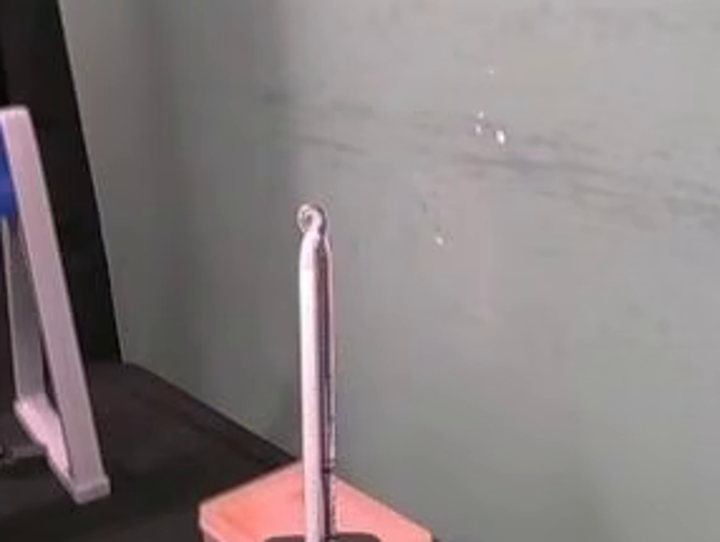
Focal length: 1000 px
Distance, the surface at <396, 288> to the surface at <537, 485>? Around 238mm
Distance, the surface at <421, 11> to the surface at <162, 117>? Around 543mm
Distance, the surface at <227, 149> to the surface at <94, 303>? Around 275mm
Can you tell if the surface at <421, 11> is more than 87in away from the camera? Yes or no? No
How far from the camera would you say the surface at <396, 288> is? Around 1045mm
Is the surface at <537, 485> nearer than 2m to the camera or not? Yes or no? Yes
